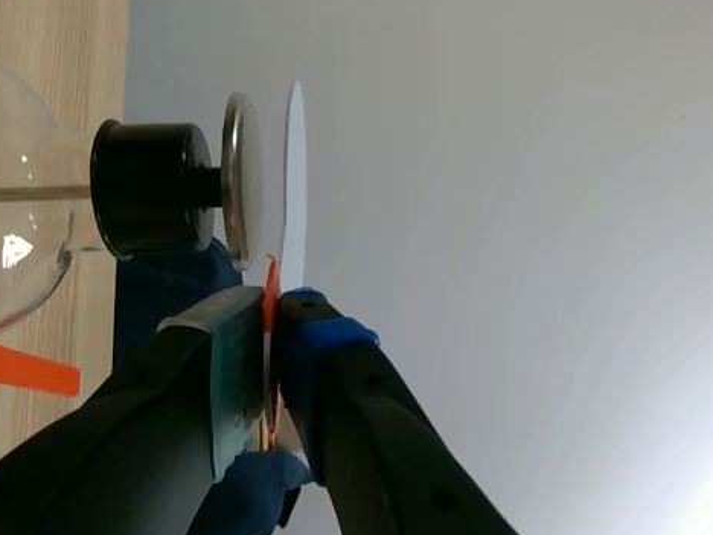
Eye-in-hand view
(1) what is distance of the metal cap at [241, 176] to the camera
A. 14.9 cm
B. 4.9 cm
C. 2.8 cm
D. 8.6 cm
Solution: A
(2) Is the camera more than 200 cm away from the spot at pixel [278, 72]?
A. No
B. Yes
Solution: A
(3) Tell me which of the spot at pixel [110, 314] and the spot at pixel [649, 456] is more distant from the lens.
A. the spot at pixel [110, 314]
B. the spot at pixel [649, 456]
Solution: B
(4) ok so the spot at pixel [252, 490] and the spot at pixel [572, 419], which one is further away from the camera in this shot
A. the spot at pixel [572, 419]
B. the spot at pixel [252, 490]
Solution: A
(5) Tell me the distance from the viewpoint to the spot at pixel [660, 505].
A. 124.8 cm
B. 184.7 cm
Solution: A
(6) Quick sanity check: the spot at pixel [314, 78] more than 100 cm out from the camera?
A. Yes
B. No
Solution: B
